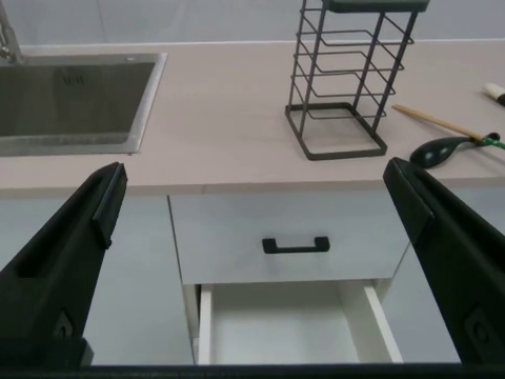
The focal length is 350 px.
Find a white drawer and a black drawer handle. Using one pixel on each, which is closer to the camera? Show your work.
White drawer: at (307, 322), depth ≈ 72.3 cm
Black drawer handle: at (321, 247), depth ≈ 52.2 cm
Depths: 52.2 < 72.3
Closer: black drawer handle
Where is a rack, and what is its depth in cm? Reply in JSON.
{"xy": [332, 104], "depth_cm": 59.6}
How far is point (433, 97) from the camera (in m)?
0.653
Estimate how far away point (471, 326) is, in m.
0.086
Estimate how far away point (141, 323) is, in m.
0.652
